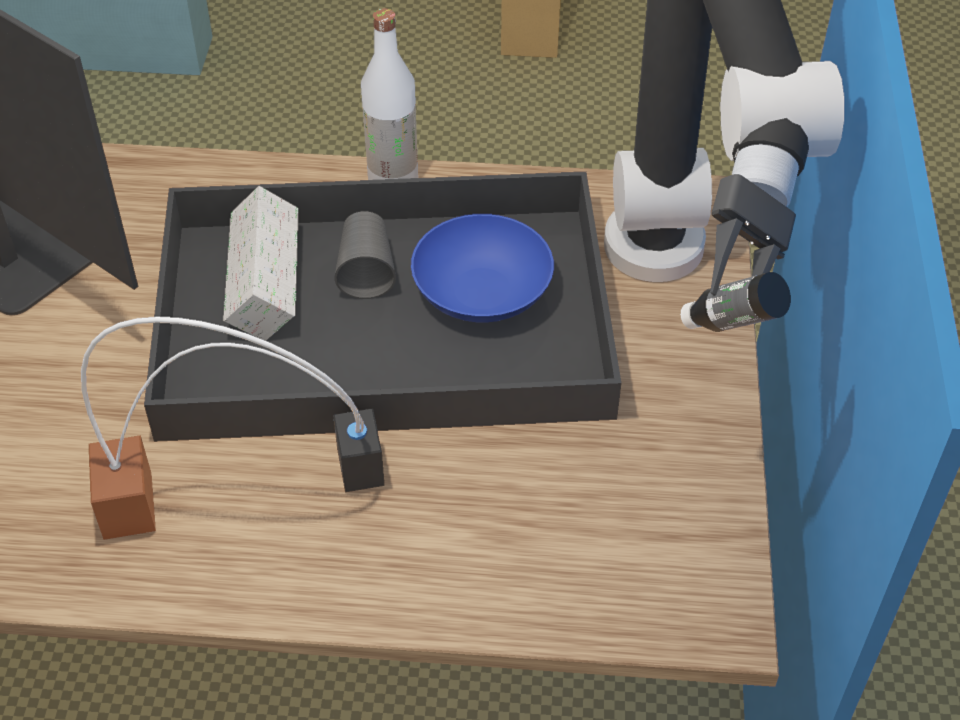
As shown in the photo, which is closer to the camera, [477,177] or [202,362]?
[202,362]

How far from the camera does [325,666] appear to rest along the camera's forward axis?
242.8cm

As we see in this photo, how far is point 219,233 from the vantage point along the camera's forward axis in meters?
2.10

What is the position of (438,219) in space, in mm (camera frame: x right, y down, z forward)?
(-61, -207, 2118)

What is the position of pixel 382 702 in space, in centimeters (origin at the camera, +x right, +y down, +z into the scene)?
(-16.2, 56.8, 238.5)

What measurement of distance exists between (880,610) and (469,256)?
81.4 centimetres

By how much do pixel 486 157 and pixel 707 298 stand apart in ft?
5.70

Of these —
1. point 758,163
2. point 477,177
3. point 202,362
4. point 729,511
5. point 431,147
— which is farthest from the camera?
point 431,147

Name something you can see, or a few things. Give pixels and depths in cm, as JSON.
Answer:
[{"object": "bowl", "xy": [482, 267], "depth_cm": 204.8}, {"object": "bottle", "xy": [739, 303], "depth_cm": 155.3}]

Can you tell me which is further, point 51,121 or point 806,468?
point 806,468

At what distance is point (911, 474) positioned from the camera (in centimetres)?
139.7

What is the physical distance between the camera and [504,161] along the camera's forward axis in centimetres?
326.4

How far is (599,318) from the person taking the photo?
1945mm

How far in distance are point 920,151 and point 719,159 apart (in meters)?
1.78

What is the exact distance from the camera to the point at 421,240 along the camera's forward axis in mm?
2012

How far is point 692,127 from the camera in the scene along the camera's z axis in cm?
188.9

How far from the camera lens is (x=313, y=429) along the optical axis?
1852 mm

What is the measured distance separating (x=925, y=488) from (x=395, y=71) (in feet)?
3.25
